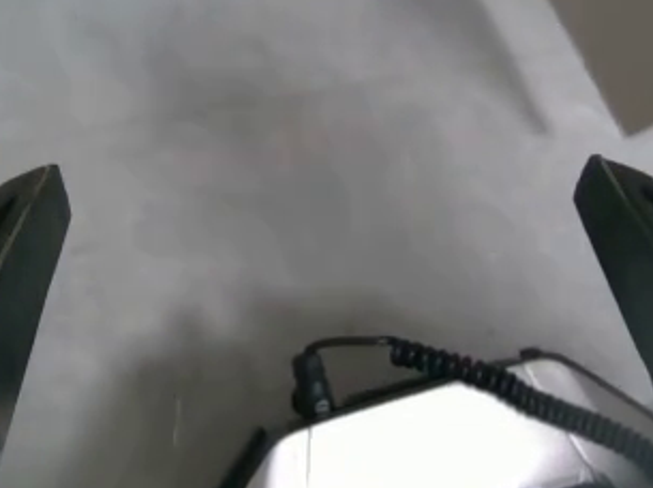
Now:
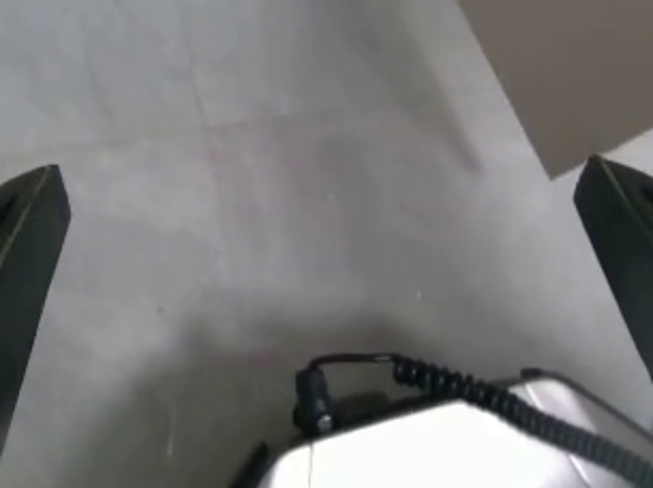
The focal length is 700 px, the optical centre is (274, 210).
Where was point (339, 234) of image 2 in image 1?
[412, 199]
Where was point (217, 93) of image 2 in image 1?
[290, 62]
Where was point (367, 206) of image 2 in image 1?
[438, 171]
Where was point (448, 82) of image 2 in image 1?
[513, 48]
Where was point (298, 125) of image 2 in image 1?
[369, 93]
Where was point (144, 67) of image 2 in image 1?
[219, 38]
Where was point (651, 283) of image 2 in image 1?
on the gripper
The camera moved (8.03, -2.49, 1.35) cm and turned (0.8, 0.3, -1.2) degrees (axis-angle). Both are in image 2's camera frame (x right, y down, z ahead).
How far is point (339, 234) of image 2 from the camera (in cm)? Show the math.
Same point in image 1: (412, 199)
Lens distortion: small
With the camera's turn undone = (412, 199) rotated by (-0.8, -0.3, 1.2) degrees = (408, 212)
Disparity in x = 408 - 339 = 69 px
Pixels from centre = 408 - 274 = 134 px
Depth = (focal length * move right - pixels from centre * move ahead) / disparity = (700 * 8.03 - 134 * 1.35) / 69 = (5621 - 180.9) / 69 = 5440.1 / 69 = 78.8 cm
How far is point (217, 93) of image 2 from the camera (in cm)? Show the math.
Same point in image 1: (290, 62)
Lens distortion: small
With the camera's turn undone = (290, 62) rotated by (-0.8, -0.3, 1.2) degrees = (289, 73)
Disparity in x = 289 - 217 = 72 px
Pixels from centre = 289 - 274 = 15 px
Depth = (focal length * move right - pixels from centre * move ahead) / disparity = (700 * 8.03 - 15 * 1.35) / 72 = (5621 - 20.25) / 72 = 5600.75 / 72 = 77.8 cm
